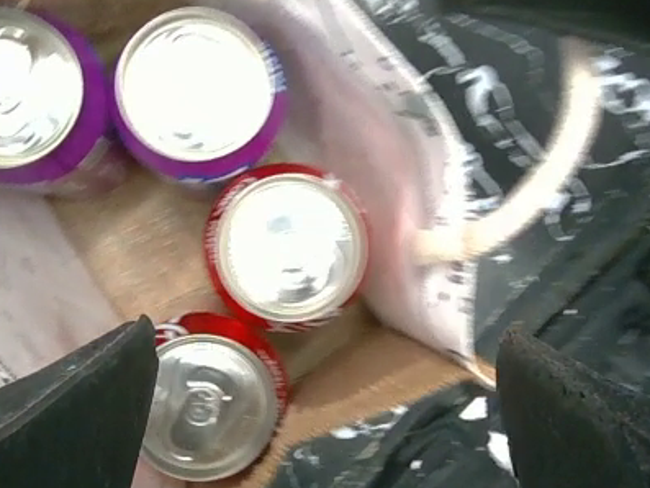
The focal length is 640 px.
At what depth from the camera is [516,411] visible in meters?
0.13

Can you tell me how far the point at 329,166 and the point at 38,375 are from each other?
0.724 ft

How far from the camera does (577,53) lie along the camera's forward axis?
19.9cm

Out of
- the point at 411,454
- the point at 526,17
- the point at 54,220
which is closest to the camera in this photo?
the point at 526,17

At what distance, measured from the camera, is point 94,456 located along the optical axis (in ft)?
0.36

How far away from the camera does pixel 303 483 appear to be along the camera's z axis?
351 millimetres

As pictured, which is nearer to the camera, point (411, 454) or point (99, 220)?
point (99, 220)

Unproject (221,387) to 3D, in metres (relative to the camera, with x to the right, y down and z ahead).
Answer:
(-0.037, 0.052, 0.231)

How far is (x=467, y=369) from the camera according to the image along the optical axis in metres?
0.21

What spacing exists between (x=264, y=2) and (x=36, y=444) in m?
0.18

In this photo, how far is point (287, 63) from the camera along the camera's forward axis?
275 mm

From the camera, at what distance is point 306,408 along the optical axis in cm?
22.8

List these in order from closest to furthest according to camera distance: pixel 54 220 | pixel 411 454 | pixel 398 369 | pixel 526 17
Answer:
pixel 526 17 < pixel 398 369 < pixel 54 220 < pixel 411 454

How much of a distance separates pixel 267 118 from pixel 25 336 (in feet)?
0.39

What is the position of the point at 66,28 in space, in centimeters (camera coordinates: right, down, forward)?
(-9.1, -7.6, 22.7)

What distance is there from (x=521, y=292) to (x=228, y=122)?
0.705 ft

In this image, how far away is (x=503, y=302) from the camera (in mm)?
366

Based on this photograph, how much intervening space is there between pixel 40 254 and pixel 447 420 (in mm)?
233

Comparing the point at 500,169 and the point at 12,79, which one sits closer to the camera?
the point at 12,79

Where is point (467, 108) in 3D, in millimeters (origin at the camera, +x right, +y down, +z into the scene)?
(80, -76, 360)

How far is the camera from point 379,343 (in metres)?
0.30

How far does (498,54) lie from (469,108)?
3.5cm

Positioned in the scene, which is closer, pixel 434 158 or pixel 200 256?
pixel 434 158
